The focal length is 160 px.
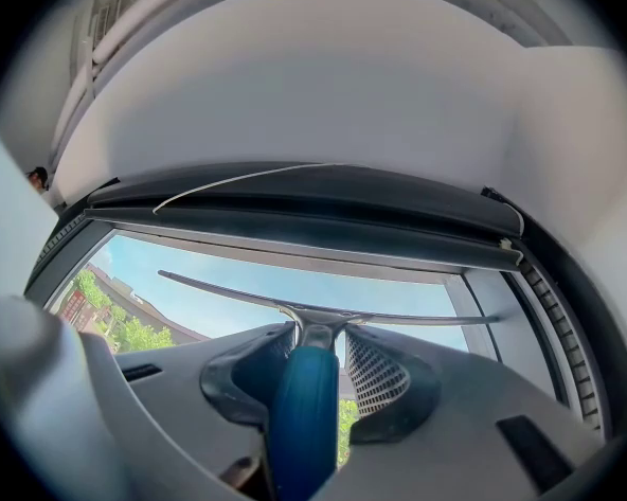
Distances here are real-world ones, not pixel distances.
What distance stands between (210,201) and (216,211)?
1.7 cm

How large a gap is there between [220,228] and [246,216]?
2.3 cm

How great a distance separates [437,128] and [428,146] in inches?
1.11

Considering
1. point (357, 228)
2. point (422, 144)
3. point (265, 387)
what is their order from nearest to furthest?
point (265, 387) → point (357, 228) → point (422, 144)

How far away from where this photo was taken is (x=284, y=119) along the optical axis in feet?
0.567

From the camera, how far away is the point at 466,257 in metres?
0.100

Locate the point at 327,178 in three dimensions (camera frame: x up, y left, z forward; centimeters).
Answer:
(6.1, -1.2, 12.7)

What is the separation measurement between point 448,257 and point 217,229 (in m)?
0.183

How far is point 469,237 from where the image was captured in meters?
0.106

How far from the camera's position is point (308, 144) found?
193 mm

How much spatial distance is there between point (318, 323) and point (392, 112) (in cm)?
24.4

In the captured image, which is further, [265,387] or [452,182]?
[452,182]

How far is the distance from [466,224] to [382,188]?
3.39 inches

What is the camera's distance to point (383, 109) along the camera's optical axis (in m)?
0.146

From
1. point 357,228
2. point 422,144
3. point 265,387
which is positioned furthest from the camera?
point 422,144

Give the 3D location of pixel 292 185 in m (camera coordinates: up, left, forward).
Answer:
(0.052, 0.017, 0.124)

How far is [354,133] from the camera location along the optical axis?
17.4cm

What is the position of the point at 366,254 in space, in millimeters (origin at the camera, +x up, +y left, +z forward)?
(-3, -37, 106)

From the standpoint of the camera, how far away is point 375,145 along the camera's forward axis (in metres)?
0.179

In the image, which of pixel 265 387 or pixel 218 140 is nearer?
pixel 265 387

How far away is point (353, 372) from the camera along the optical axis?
93mm

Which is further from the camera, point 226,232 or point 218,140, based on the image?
point 218,140

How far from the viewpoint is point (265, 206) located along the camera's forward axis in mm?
123
